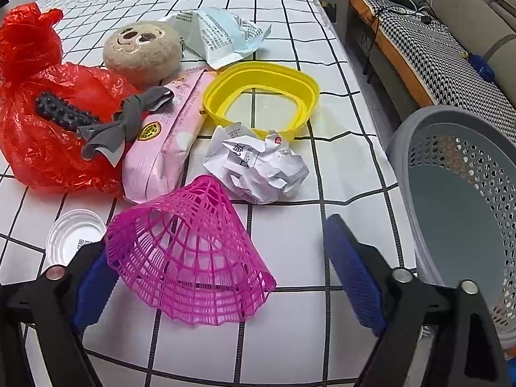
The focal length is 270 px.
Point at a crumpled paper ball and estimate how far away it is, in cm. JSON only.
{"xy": [257, 165], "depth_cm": 12.6}
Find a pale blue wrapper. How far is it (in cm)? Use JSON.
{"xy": [223, 33], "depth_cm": 20.7}
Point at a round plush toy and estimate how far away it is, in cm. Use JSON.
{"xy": [142, 53], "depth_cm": 18.1}
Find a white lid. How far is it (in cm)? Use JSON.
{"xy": [71, 235], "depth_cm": 13.0}
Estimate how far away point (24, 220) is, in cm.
13.4
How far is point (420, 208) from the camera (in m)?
0.321
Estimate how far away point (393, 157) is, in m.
0.185
